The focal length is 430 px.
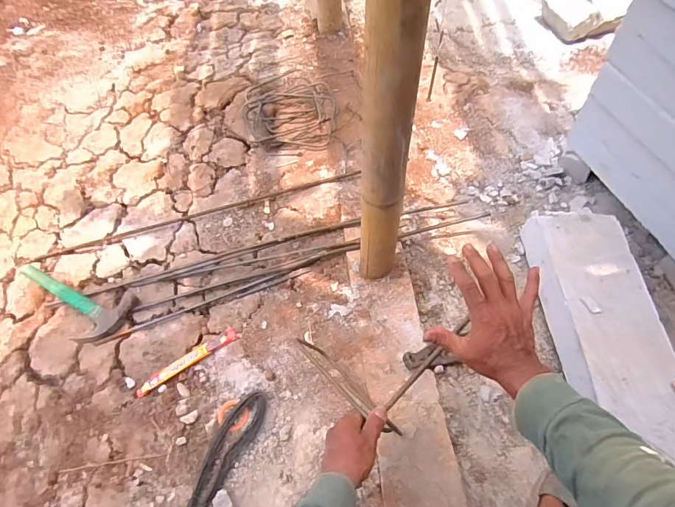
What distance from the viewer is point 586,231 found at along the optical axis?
2.970 ft

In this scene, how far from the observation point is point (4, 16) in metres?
1.56

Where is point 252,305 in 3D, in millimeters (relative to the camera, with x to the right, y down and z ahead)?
(-177, 108, 895)

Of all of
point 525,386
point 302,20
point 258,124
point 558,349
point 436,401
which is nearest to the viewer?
point 525,386

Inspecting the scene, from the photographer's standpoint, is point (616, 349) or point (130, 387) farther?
point (130, 387)

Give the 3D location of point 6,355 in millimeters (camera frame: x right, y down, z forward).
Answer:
(-739, 228, 963)

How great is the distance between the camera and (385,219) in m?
0.69

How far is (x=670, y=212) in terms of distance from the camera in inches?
34.93

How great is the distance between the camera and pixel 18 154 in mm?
1219

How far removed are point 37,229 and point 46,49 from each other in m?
0.72

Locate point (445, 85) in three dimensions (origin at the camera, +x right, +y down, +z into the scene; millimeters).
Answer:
(321, -499, 1284)

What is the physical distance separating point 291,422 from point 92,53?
4.556ft

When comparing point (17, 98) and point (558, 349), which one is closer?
point (558, 349)

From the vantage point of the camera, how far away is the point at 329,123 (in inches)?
43.60

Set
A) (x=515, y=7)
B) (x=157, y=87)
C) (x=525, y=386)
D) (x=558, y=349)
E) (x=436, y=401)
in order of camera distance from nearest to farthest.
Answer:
1. (x=525, y=386)
2. (x=436, y=401)
3. (x=558, y=349)
4. (x=157, y=87)
5. (x=515, y=7)

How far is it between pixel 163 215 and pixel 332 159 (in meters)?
0.44

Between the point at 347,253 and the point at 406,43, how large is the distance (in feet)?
1.63

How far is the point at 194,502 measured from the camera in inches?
27.98

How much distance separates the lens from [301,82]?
1.23m

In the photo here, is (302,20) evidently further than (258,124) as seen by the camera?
Yes

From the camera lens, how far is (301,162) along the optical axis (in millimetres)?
1065

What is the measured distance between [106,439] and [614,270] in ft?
3.31

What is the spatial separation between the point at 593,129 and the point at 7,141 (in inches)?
61.39
